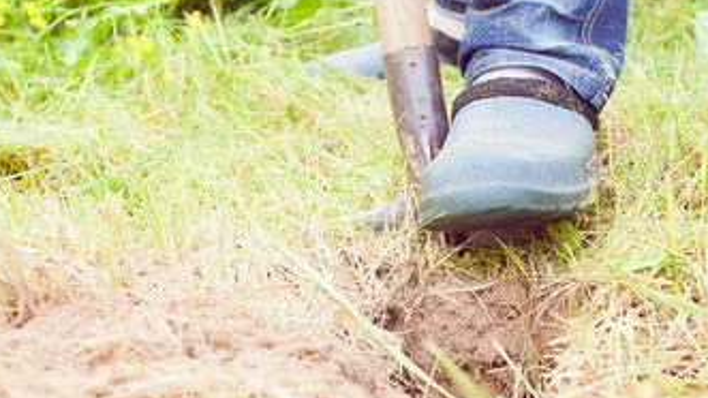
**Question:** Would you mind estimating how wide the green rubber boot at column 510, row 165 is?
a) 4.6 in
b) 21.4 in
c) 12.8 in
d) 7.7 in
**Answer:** a)

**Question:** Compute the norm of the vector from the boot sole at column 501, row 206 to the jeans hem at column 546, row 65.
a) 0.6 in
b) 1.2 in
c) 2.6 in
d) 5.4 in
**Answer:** d)

